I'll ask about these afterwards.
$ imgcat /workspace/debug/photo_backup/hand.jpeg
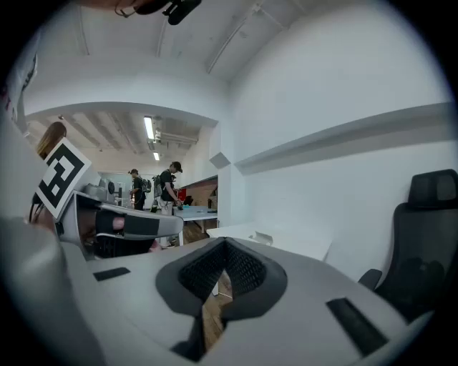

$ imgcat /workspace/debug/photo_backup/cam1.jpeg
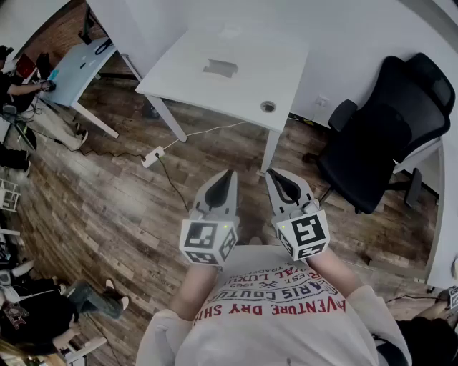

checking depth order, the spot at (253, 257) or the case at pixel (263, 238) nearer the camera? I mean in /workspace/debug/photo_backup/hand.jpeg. spot at (253, 257)
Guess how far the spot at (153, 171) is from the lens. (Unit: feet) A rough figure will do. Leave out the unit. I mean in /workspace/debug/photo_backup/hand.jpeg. 16
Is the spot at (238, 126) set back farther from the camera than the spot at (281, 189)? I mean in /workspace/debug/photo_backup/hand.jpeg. Yes
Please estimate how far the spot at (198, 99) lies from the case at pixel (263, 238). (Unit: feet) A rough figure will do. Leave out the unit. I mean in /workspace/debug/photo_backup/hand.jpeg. 6
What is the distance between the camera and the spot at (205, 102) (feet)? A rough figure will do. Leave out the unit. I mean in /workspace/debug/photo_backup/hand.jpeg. 4
